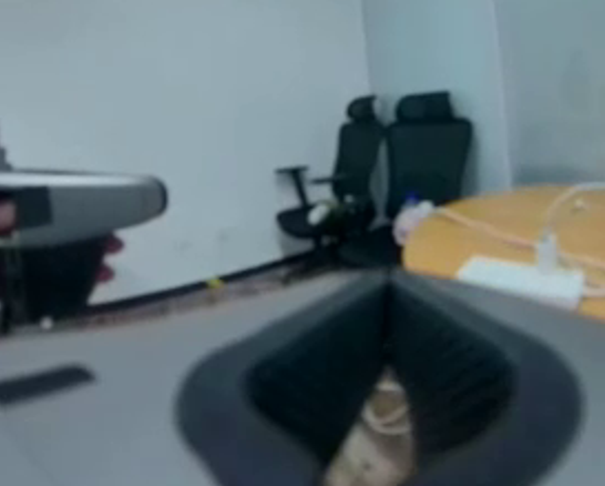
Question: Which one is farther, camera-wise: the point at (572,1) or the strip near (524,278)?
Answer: The point at (572,1), I'd say.

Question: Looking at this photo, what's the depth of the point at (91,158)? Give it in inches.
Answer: Close to 73.3 inches.

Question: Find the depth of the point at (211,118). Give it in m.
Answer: It's about 2.007 metres away.

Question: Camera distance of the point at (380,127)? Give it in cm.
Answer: It's about 187.3 centimetres away.

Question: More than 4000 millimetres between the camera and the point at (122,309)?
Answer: No

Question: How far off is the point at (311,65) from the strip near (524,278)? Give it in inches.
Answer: That's roughly 80.8 inches.

